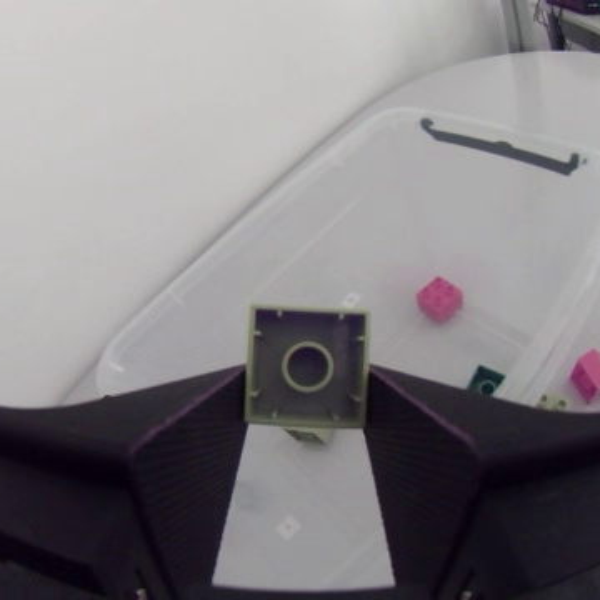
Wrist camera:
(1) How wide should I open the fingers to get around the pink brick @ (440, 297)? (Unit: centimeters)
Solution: 3.9 centimeters
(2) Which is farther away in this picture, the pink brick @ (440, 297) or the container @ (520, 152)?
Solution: the pink brick
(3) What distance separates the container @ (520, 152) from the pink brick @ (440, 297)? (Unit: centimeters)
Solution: 15.7 centimeters
